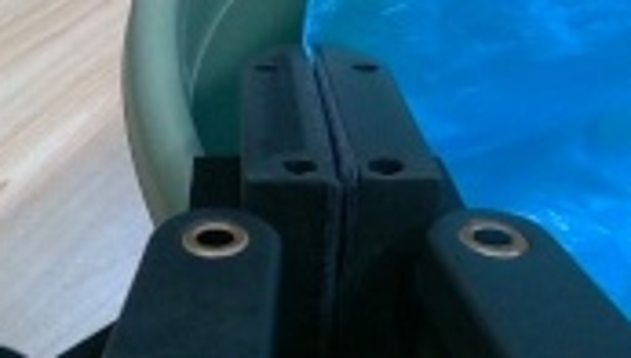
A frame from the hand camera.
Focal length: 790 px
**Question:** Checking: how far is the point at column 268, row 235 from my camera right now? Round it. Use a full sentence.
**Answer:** The point at column 268, row 235 lies at roughly 7 centimetres from the camera.

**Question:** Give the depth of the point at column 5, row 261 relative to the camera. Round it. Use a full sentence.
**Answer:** The point at column 5, row 261 is at a depth of 32 centimetres.

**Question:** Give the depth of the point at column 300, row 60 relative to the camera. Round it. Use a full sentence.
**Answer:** The point at column 300, row 60 sits 12 centimetres from the camera.

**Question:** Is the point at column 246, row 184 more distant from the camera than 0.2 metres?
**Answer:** Nope.

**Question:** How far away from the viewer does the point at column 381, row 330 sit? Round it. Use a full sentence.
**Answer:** In this image, the depth of the point at column 381, row 330 is roughly 9 centimetres.

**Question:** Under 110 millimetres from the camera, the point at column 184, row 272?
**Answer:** Yep.

